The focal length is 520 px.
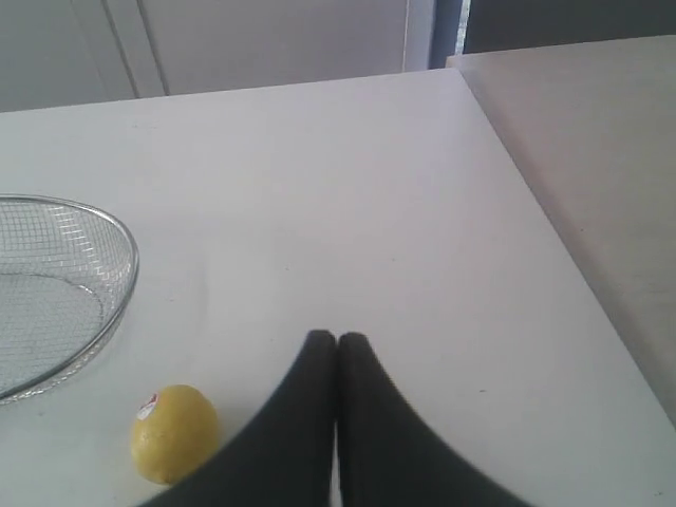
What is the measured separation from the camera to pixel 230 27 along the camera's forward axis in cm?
88.6

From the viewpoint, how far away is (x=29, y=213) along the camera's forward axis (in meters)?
0.51

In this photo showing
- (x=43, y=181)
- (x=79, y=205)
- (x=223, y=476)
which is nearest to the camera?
(x=223, y=476)

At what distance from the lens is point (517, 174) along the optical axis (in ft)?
1.84

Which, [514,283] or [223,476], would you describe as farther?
[514,283]

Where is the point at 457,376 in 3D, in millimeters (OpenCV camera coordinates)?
(94, 114, 406)

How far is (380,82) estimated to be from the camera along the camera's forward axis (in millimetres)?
709

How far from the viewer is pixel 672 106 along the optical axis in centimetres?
63.8

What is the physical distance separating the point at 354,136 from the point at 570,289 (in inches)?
11.85

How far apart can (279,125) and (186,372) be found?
1.119ft

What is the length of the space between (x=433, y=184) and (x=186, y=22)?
0.56 m

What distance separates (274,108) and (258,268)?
0.27 metres

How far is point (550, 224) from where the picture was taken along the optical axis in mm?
507

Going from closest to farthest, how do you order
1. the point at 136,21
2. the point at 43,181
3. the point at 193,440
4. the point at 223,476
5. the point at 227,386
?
the point at 223,476 → the point at 193,440 → the point at 227,386 → the point at 43,181 → the point at 136,21

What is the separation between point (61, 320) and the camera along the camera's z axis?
0.47 meters

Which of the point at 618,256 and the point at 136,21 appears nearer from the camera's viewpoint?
the point at 618,256

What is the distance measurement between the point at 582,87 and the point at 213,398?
0.59m

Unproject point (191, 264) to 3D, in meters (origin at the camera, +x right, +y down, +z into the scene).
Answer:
(-0.140, 0.033, 0.505)

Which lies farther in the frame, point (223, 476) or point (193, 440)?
point (193, 440)

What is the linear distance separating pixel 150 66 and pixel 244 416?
0.73 meters

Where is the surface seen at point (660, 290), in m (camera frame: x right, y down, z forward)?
(0.279, 0.052, 0.453)

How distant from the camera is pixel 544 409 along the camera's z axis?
383mm

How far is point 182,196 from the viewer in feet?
1.88
